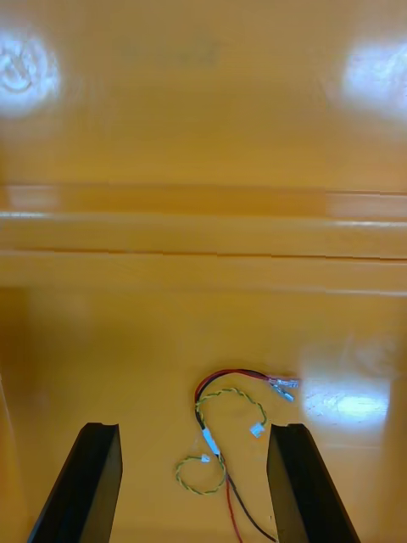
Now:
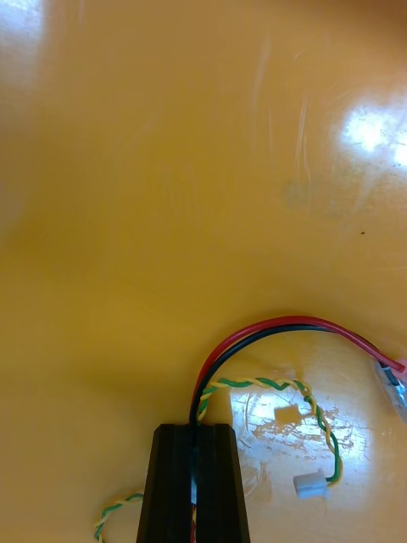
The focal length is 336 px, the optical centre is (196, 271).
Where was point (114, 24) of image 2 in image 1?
[131, 296]
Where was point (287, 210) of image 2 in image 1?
[207, 332]
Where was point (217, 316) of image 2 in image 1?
[196, 373]
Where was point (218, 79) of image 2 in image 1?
[168, 301]
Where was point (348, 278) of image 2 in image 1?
[240, 348]
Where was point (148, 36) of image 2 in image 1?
[142, 296]
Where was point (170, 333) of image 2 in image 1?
[180, 383]
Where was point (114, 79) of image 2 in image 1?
[135, 310]
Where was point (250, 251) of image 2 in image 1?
[199, 348]
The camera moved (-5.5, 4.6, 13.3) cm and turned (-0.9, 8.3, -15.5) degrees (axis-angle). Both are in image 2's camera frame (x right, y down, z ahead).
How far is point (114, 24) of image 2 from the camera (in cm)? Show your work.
Match in image 1: (131, 296)
Lens distortion: too large to triangulate
Depth ≈ 6.5 cm
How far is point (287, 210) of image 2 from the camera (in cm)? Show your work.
Match in image 1: (207, 332)
Lens distortion: small
Without the rotation = (207, 332) rotated by (0.9, -8.3, 15.5) degrees = (143, 321)
Parallax in x = 143 − 287 = -144 px
Pixels from centre = 143 − 196 = -53 px
Depth = (focal length × move right − pixels from centre × move ahead) ÷ parallax = (336 × (-5.5) − (-53) × 13.3) ÷ (-144) = (-1848 − (-704.9)) ÷ (-144) = -1143.1 ÷ (-144) = 7.9 cm
